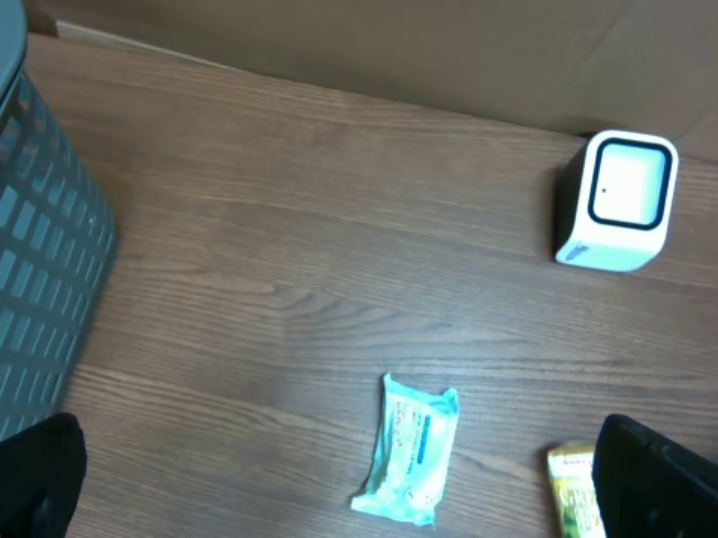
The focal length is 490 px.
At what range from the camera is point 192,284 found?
1.661 feet

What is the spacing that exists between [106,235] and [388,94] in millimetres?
356

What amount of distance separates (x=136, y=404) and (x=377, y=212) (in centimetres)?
31.9

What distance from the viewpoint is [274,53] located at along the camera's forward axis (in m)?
0.580

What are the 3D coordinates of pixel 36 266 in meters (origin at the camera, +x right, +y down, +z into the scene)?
(-0.240, -0.002, 0.347)

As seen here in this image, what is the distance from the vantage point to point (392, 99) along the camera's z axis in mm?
591

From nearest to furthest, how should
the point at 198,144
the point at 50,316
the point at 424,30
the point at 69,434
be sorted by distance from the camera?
the point at 69,434
the point at 50,316
the point at 424,30
the point at 198,144

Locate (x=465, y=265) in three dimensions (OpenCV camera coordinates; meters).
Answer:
(0.114, -0.004, 0.531)

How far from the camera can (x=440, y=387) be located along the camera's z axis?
0.489 m

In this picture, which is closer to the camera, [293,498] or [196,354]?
[293,498]

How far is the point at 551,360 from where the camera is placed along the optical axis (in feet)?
1.657

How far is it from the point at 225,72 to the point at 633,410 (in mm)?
589

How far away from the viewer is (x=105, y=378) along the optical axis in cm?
47.1

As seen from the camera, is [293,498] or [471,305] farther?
[471,305]

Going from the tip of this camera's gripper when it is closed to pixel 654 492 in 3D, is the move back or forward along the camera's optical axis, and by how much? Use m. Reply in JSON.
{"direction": "back", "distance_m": 0.021}

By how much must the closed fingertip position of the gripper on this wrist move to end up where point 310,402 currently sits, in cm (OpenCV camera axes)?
(-4.2, 9.8, 38.3)

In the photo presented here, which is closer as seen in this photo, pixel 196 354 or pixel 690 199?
pixel 196 354

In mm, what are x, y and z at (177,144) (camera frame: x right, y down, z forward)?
(-213, -146, 556)

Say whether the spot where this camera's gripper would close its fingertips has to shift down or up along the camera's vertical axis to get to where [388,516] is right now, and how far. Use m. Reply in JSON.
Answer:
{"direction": "down", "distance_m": 0.185}

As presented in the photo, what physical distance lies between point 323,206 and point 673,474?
0.489 metres

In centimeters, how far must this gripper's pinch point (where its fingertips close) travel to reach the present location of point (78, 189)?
38.2

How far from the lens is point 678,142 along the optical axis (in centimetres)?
57.1

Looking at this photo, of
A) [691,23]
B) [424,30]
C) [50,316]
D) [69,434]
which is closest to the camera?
[69,434]

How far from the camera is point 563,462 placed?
45.8 cm

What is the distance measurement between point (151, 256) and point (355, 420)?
0.276m

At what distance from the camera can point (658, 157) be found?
483 millimetres

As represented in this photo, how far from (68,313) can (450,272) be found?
37.3 cm
